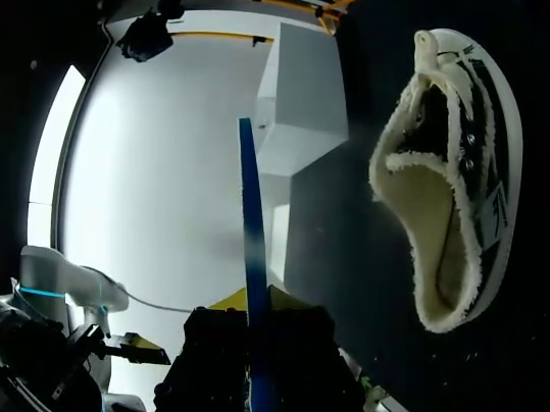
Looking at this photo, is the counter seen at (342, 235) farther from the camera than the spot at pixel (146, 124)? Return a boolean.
false
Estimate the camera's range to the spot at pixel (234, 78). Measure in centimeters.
around 156 centimetres
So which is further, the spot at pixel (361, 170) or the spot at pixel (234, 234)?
the spot at pixel (234, 234)
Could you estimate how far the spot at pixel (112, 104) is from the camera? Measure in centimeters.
around 133 centimetres
